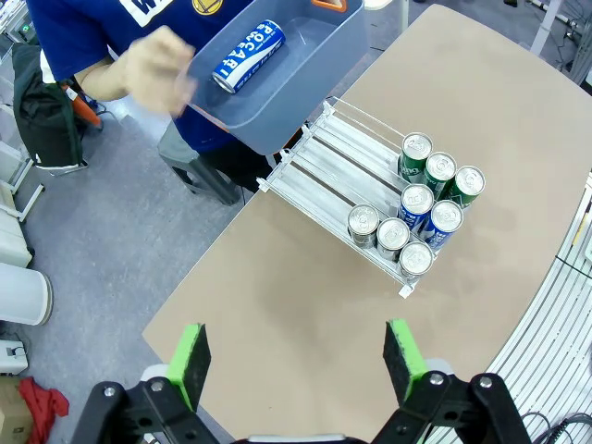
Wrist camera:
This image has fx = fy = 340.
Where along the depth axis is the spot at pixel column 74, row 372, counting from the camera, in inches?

64.1 in

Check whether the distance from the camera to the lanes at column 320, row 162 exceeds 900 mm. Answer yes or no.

No

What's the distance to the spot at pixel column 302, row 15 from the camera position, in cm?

52.8 cm

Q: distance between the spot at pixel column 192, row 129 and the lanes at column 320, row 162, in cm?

31.5 cm

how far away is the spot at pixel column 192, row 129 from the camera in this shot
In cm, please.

74.4 cm

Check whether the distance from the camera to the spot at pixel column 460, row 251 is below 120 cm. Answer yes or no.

Yes

